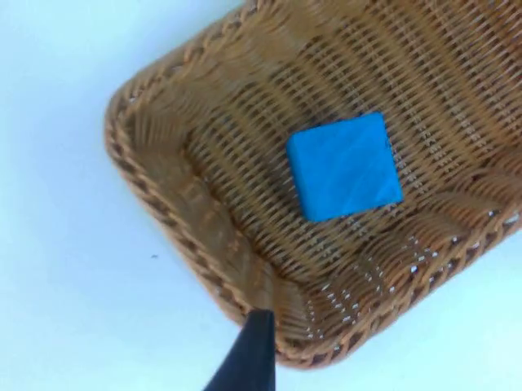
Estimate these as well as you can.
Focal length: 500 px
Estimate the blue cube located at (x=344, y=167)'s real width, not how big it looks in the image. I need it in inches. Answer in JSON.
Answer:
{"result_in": 2.1}
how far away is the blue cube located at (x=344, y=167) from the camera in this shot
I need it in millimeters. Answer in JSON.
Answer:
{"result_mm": 270}
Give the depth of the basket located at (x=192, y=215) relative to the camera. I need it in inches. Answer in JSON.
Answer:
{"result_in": 11.4}
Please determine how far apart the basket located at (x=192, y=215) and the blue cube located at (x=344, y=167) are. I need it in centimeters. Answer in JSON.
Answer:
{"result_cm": 9.1}
